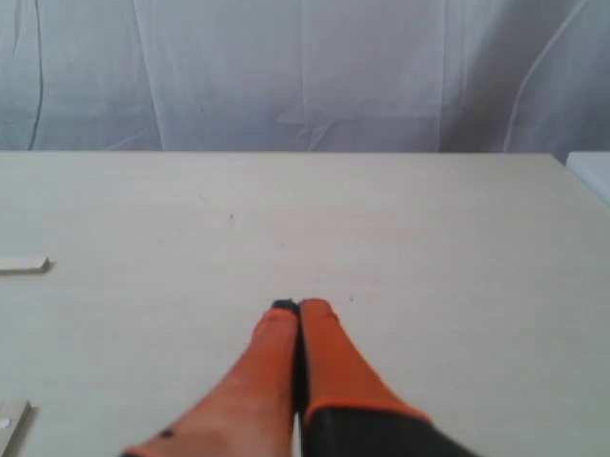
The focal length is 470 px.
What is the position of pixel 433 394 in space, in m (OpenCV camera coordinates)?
(0.090, 0.117, 0.342)

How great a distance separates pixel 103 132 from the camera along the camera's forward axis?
800 mm

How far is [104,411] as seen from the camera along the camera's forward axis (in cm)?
32.9

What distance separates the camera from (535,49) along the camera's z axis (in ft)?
2.253

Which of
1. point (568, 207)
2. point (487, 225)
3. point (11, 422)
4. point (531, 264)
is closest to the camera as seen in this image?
point (11, 422)

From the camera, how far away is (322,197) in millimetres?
577

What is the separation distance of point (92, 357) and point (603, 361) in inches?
15.32

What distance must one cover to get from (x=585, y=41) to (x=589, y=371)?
52.5 centimetres

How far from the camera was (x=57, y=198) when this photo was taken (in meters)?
0.571

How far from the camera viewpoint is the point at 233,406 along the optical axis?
0.236ft

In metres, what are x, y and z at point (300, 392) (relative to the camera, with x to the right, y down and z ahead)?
(-0.001, 0.035, 0.105)

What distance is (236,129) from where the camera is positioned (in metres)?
0.785

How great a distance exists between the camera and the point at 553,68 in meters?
0.702

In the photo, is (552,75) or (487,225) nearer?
(487,225)

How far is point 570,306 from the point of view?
1.381 feet

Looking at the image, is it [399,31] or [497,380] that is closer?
[497,380]

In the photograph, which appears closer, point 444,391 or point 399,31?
point 444,391

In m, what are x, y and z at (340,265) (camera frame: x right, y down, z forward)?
(0.034, 0.036, 0.466)

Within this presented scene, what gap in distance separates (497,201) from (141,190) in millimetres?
436

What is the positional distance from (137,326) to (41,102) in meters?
0.557

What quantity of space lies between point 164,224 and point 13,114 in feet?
1.515

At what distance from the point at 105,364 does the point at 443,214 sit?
1.241 ft

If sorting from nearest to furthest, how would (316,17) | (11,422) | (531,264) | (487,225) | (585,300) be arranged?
(11,422) → (585,300) → (531,264) → (487,225) → (316,17)
